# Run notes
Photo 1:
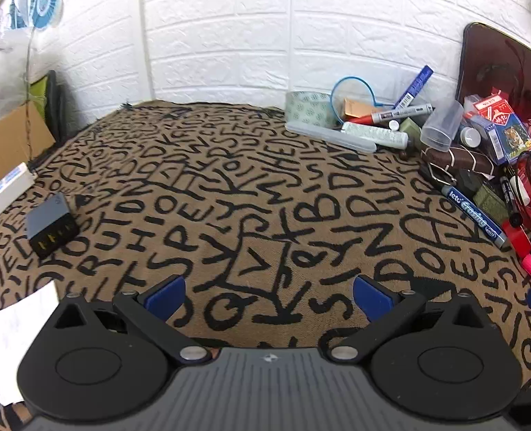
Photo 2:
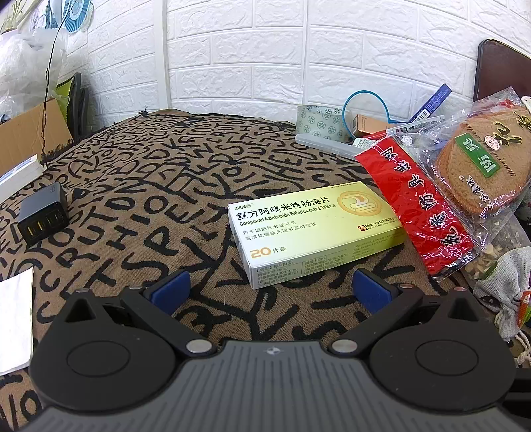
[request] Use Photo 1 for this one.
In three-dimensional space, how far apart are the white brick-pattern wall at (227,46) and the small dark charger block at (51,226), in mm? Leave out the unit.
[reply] 435
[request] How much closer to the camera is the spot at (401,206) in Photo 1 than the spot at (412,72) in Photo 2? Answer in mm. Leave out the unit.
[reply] 98
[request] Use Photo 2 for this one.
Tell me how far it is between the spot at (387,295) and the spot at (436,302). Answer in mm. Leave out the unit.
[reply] 22
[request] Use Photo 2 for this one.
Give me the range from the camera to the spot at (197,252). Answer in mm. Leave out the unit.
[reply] 166
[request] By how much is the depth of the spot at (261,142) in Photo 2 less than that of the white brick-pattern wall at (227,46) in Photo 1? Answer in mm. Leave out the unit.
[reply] 77
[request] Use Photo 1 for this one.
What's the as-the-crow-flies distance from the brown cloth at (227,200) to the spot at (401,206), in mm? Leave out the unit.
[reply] 172
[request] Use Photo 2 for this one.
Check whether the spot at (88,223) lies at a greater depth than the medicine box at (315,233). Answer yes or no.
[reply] Yes
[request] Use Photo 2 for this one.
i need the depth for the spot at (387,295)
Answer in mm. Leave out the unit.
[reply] 94
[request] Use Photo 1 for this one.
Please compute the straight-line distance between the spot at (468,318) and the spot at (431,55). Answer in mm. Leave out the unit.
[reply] 462
